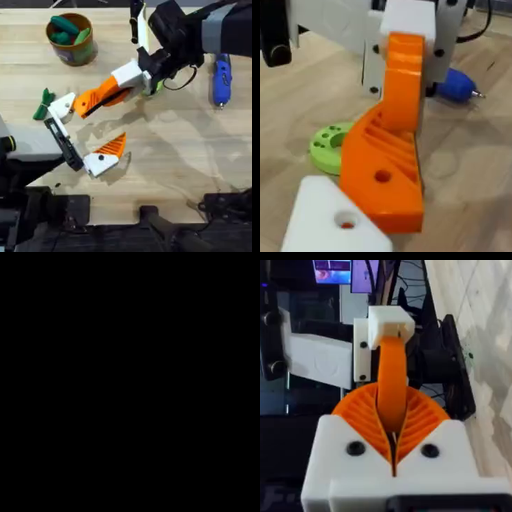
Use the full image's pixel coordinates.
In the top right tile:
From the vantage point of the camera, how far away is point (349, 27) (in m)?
0.279

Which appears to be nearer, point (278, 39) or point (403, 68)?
point (403, 68)

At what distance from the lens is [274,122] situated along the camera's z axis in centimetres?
49.6

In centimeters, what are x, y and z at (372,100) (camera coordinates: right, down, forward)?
(-2.2, -4.3, 55.7)

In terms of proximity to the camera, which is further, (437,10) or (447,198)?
(447,198)

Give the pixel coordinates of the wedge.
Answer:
(394,159)

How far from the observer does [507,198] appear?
38.5 cm

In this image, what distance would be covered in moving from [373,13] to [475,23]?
2.240 ft

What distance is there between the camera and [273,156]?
0.434m

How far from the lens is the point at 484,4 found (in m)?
0.801

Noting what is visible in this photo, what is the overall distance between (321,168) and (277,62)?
13.5cm

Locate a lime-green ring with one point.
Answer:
[329,146]

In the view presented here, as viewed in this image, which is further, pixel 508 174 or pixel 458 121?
pixel 458 121

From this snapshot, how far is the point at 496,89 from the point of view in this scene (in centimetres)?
59.7

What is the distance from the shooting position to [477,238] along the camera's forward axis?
0.339m

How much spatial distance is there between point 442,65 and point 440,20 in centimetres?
3.6

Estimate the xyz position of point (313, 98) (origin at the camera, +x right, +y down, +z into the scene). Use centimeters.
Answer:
(-12.0, -4.4, 55.5)

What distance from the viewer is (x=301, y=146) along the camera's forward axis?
1.487 ft

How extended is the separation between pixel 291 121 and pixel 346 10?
267mm
